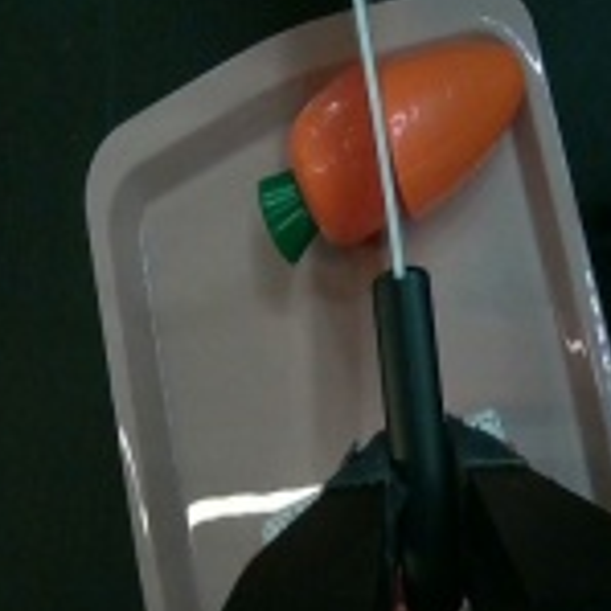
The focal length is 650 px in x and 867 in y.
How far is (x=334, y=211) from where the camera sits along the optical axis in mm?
176

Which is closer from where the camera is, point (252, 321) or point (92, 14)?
point (252, 321)

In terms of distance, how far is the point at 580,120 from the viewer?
0.189 meters

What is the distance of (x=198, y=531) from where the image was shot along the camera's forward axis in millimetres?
203

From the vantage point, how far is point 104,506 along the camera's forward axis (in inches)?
8.47

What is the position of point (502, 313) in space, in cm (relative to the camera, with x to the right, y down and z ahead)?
(5.8, 0.2, 18.5)

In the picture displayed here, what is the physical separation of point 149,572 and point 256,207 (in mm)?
90

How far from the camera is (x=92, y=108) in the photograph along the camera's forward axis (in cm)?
23.4

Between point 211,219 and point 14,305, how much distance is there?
0.074 m

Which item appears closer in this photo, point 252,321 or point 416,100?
point 416,100

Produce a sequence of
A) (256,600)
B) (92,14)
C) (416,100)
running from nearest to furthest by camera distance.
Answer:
(256,600) < (416,100) < (92,14)

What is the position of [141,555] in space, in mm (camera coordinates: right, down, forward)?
(-48, 56, 196)

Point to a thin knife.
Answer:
(375, 84)

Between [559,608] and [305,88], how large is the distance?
15.1 centimetres

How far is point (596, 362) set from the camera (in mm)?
169

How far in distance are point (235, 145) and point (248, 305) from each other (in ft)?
0.124

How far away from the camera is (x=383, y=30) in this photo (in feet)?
0.628

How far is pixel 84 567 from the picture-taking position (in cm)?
21.5
